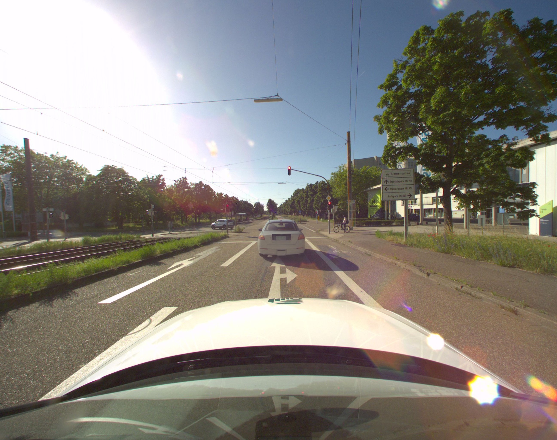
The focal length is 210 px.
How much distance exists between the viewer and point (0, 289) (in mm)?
3804

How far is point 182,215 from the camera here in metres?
58.6

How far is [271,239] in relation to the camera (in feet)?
25.4

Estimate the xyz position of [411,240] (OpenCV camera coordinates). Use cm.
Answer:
(704, 118, 1134)

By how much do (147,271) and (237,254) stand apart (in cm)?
342

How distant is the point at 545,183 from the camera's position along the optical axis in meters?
17.3

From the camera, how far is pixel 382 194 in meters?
12.1

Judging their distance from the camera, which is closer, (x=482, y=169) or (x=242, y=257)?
(x=242, y=257)

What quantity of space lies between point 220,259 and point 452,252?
29.3ft

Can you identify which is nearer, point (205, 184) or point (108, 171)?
point (108, 171)

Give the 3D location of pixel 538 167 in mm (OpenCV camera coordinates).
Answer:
(21801, -4347, 17762)

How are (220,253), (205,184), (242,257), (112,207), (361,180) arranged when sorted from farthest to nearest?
(205,184), (361,180), (112,207), (220,253), (242,257)

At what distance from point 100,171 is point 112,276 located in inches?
1850

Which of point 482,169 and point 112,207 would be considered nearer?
point 482,169

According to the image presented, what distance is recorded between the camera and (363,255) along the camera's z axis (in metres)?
8.55

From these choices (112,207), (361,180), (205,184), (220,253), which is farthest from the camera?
(205,184)

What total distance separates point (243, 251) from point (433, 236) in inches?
345

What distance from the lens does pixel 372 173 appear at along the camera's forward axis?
52767 mm

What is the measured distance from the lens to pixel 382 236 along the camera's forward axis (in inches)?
581

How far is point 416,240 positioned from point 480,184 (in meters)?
7.69

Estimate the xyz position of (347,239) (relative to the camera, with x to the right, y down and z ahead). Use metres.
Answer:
(4.29, 1.35, 13.66)

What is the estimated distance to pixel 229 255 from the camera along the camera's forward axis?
8.85 meters

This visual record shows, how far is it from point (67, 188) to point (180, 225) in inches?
915
